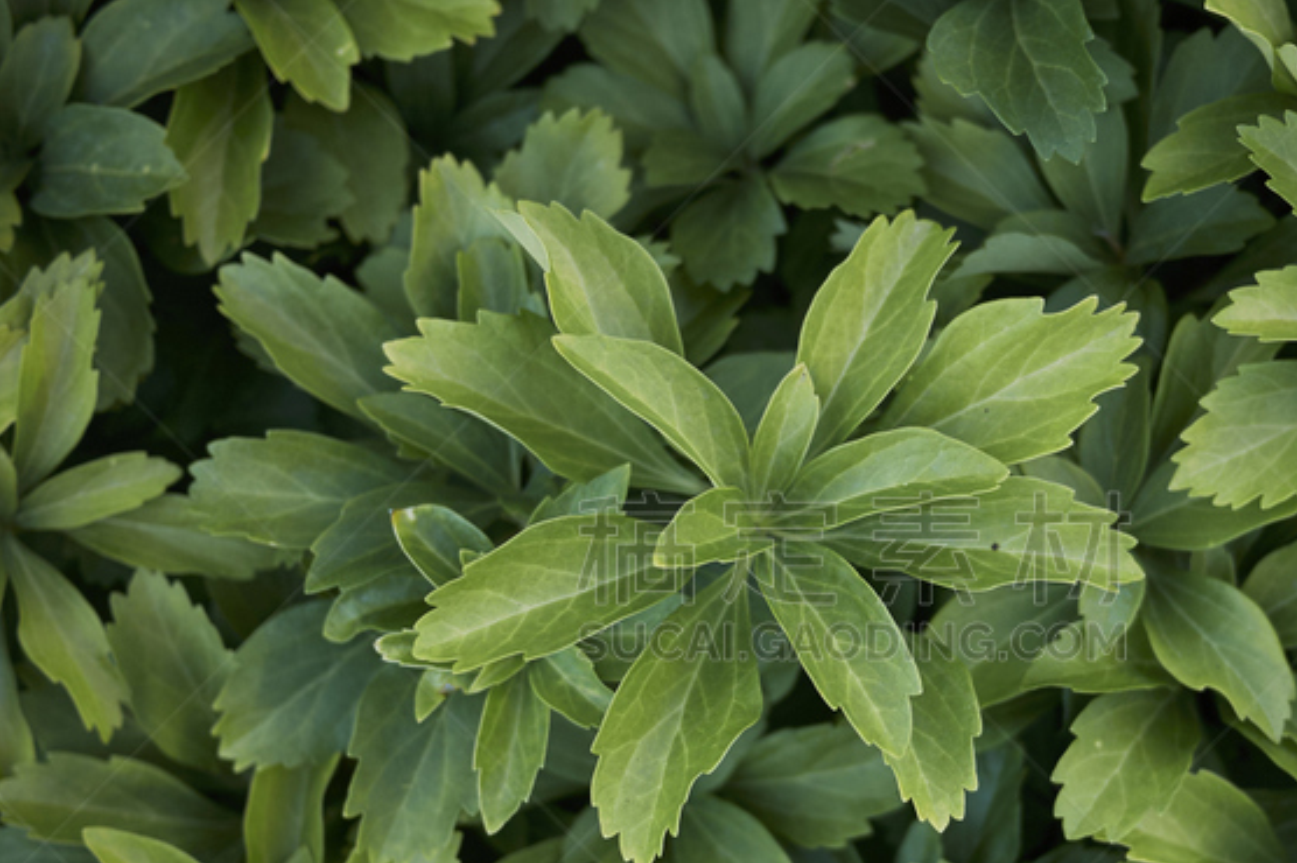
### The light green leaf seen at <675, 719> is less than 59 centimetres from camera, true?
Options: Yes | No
Yes

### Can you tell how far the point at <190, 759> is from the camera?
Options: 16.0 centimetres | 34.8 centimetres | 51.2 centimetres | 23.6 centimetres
34.8 centimetres

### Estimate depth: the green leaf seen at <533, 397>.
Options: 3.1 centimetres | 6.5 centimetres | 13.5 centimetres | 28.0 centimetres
28.0 centimetres

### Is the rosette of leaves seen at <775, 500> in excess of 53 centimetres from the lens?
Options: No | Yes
No

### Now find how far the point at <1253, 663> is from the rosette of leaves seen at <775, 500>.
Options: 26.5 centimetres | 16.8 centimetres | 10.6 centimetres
10.6 centimetres

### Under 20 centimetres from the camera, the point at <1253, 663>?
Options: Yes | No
No

